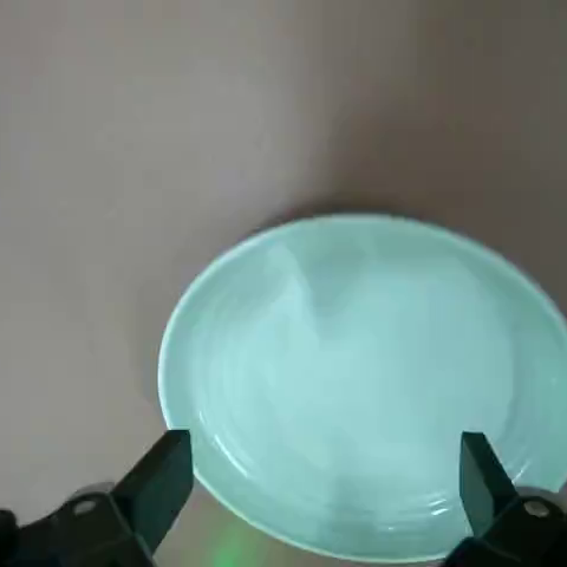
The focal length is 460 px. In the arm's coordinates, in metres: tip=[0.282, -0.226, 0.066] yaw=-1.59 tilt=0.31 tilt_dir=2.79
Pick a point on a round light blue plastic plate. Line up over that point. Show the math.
Round light blue plastic plate: at (331, 357)
Going straight down, the gripper lands at: (352, 341)
Offset right in the image ≈ -0.010 m
Offset up in the image ≈ -0.010 m
Image right, in the arm's axes = (cos(yaw), sin(yaw)) = (cos(-1.59), sin(-1.59)) = (-0.019, -1.000)
Image up, in the arm's axes = (-sin(yaw), cos(yaw)) = (1.000, -0.019)
Move = offset right × image right + offset up × image up = -0.010 × (-0.019, -1.000) + (-0.010) × (1.000, -0.019) = (-0.010, 0.010) m
Goal = tip + move = (0.282, -0.226) + (-0.010, 0.010) = (0.272, -0.216) m
Distance to move = √((-0.010)² + 0.010²) = 0.014 m
Lined up before the move (within 0.02 m)? 0.014 < 0.02, so yes
